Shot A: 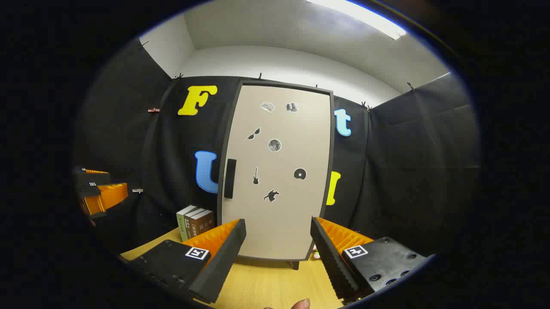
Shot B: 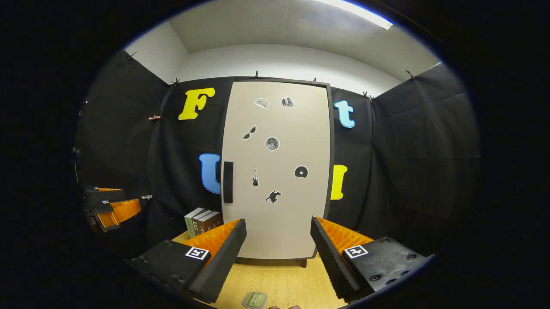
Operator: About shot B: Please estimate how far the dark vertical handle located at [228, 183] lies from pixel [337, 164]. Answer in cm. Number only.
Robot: 83.4
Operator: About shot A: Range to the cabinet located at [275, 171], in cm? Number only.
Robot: 45.6
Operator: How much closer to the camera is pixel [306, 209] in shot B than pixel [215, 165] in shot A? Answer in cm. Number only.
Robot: 37.9
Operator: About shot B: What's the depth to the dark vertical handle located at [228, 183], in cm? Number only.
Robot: 39.6
